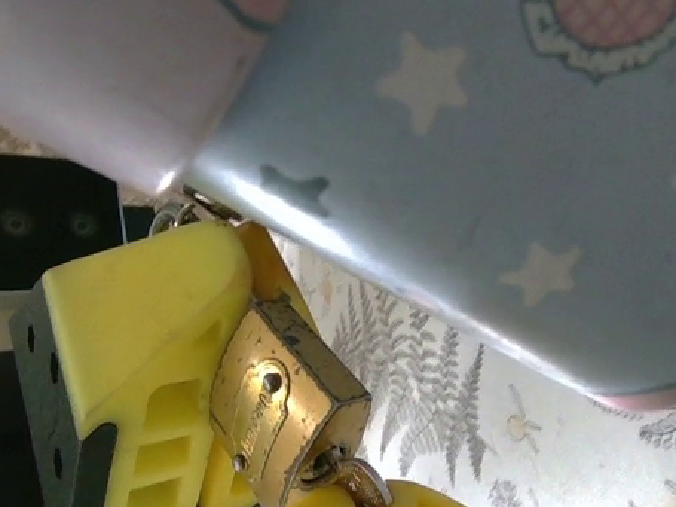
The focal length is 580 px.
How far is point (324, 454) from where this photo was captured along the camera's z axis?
0.09 meters

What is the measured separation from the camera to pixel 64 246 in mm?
173

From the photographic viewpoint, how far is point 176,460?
107 millimetres

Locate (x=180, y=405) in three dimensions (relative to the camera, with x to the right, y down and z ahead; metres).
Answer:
(-0.028, 0.027, 0.102)

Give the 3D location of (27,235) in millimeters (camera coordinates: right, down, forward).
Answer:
(-88, -5, 168)

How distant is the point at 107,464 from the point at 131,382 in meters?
0.02

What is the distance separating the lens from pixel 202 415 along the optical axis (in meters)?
0.10

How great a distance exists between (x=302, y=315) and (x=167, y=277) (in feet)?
0.08

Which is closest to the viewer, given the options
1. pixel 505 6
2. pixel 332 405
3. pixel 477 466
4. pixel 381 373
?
pixel 505 6

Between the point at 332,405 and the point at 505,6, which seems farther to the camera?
the point at 332,405

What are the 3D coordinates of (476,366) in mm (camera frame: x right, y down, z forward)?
(49, 40, 200)

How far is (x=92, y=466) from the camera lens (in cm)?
9.7

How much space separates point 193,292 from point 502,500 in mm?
141

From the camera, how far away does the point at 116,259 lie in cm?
10.5

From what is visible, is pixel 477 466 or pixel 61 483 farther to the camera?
pixel 477 466

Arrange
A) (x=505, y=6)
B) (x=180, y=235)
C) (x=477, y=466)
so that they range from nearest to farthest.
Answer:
(x=505, y=6) < (x=180, y=235) < (x=477, y=466)

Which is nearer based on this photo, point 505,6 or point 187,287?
point 505,6

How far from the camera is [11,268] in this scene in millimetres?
161

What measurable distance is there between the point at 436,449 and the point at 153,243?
164mm

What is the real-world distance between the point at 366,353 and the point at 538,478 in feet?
0.44

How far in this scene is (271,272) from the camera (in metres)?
0.10

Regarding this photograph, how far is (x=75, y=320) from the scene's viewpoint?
10.1 cm
